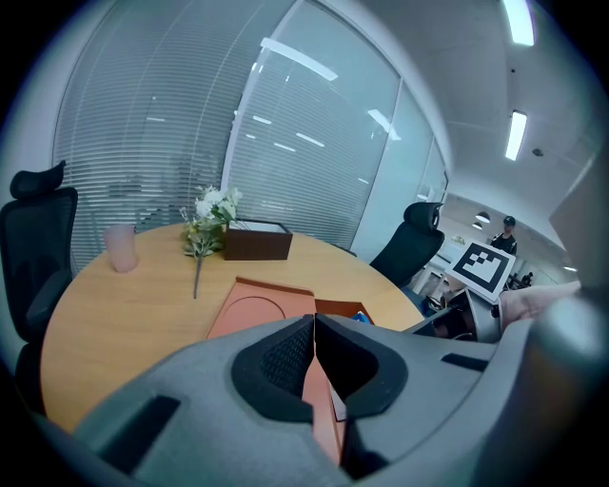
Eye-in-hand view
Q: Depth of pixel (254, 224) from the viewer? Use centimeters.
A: 46.6 centimeters
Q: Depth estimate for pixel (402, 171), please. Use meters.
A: 1.288 meters
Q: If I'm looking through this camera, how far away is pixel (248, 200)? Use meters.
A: 0.714 meters
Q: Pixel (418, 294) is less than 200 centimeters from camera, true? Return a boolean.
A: true
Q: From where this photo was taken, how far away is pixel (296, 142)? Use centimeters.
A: 69.6 centimeters
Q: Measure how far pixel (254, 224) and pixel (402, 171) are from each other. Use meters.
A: 1.613 meters
